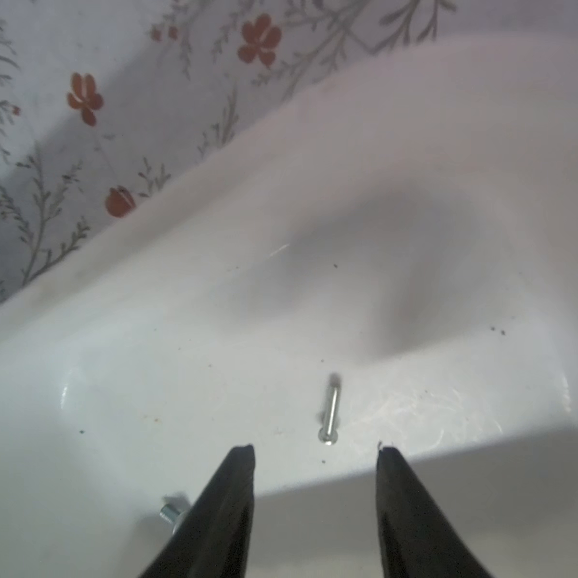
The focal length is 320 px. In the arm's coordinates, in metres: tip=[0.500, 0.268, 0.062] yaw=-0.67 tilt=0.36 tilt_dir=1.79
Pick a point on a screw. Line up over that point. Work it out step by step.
Screw: at (328, 436)
Where the gripper would land: (338, 401)
Offset right in the picture ≈ -0.005 m
Offset up in the picture ≈ -0.015 m
Picture right, in the arm's axes = (cos(yaw), sin(yaw)) = (cos(-0.67), sin(-0.67)) = (0.784, -0.621)
Picture up, in the arm's axes = (-sin(yaw), cos(yaw)) = (0.621, 0.784)
Move = offset right × picture right + offset up × picture up = -0.005 × (0.784, -0.621) + (-0.015) × (0.621, 0.784) = (-0.013, -0.009) m
Goal = tip + move = (0.500, 0.268) + (-0.013, -0.009) = (0.487, 0.259) m
Length of the move = √((-0.013)² + (-0.009)²) = 0.016 m
Lined up before the move (within 0.02 m)? 0.016 < 0.02, so yes
